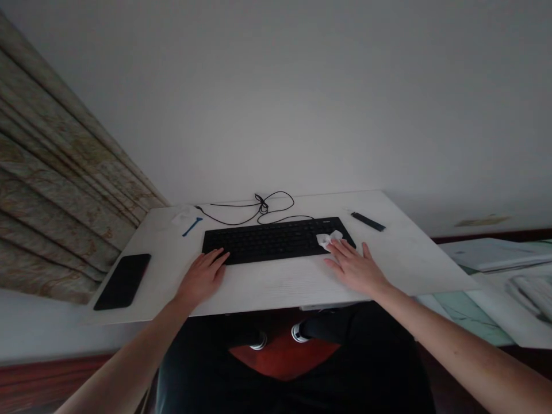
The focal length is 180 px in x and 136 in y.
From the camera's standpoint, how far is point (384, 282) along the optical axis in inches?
14.50

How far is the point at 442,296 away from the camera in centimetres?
61.8

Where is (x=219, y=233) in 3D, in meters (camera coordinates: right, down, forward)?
(-0.170, 0.106, 0.539)

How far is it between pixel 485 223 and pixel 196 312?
143.5 cm

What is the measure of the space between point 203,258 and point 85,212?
0.301 m

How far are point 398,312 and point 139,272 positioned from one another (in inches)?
23.46

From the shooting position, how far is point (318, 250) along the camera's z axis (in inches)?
18.91

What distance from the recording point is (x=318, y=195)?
0.707 m

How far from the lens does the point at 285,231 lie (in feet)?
1.743

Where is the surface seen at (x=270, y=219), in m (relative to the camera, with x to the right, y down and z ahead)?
(-0.020, 0.054, 0.592)

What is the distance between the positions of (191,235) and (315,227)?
0.386 m

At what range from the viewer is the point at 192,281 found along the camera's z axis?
39.1 cm

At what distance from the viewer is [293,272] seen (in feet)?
1.465

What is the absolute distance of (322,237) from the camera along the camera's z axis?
492 millimetres

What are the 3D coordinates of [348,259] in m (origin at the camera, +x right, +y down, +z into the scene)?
(0.168, 0.161, 0.422)

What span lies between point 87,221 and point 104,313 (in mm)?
271

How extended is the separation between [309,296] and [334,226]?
0.254 meters

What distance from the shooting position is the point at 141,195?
1.943 ft
